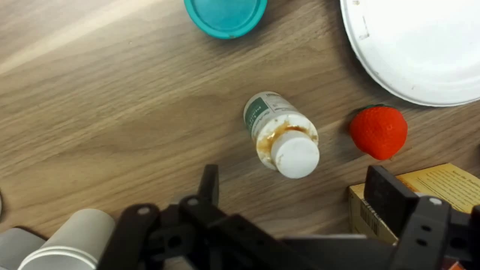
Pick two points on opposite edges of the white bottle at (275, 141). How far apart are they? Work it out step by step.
Physical span ≈ 3.8 cm
Edges: (260, 159), (300, 113)
Span in the image = √((300 − 260)² + (159 − 113)²) = 61 px
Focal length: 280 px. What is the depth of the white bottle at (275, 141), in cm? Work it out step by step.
Distance = focal length × physical span / span in the image = 280 × 3.8 / 61 = 17.4 cm
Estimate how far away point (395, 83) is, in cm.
23.1
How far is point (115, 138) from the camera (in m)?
0.242
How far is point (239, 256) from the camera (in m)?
0.082
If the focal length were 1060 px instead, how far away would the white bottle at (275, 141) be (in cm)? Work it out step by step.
Distance = focal length × physical span / span in the image = 1060 × 3.8 / 61 = 66.0 cm
